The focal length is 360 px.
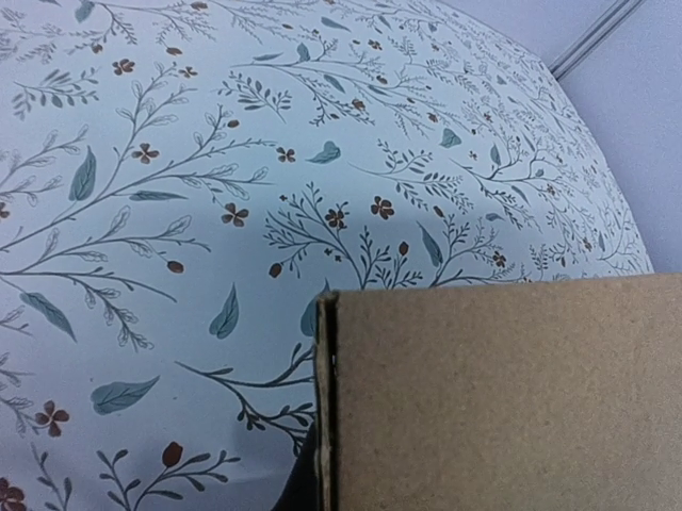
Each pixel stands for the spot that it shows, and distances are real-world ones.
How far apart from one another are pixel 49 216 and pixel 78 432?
4.01 inches

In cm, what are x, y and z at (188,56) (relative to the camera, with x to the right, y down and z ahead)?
(-10.5, -13.6, 21.6)

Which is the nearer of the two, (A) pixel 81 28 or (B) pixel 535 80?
(A) pixel 81 28

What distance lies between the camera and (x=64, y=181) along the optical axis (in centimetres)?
14.8

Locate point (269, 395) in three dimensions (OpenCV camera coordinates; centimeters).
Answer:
(-3.1, 6.5, 15.2)

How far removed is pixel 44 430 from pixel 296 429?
0.113 m

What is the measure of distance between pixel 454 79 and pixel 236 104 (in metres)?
0.262

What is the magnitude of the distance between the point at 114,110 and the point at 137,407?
0.164 meters

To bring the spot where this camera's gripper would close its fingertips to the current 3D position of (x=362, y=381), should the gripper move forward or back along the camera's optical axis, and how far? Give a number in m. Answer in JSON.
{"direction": "back", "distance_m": 0.041}

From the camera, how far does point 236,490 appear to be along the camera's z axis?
128mm

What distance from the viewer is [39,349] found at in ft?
0.379

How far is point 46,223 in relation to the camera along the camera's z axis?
0.137 m

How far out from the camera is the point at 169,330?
14.6 cm

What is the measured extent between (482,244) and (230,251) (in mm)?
180

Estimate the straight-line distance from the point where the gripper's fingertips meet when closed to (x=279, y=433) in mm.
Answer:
67

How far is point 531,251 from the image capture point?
0.282m

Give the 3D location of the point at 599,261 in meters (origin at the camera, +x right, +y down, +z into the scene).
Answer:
(0.300, 0.013, 0.343)

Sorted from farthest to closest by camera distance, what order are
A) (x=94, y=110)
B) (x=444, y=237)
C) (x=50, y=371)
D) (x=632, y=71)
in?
1. (x=632, y=71)
2. (x=444, y=237)
3. (x=94, y=110)
4. (x=50, y=371)

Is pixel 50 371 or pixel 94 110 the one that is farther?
pixel 94 110

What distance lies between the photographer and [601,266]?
1.119 feet

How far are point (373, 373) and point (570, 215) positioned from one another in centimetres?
39.7

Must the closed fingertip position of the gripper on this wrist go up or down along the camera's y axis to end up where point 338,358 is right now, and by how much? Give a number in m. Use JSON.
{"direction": "up", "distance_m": 0.036}

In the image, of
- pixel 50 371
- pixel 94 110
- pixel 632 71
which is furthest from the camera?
pixel 632 71

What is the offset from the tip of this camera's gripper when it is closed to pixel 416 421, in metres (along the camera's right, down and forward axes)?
(0.011, -0.028, -0.045)

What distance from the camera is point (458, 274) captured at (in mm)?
232

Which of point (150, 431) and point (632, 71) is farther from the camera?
point (632, 71)

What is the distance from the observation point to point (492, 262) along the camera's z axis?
25.3 cm
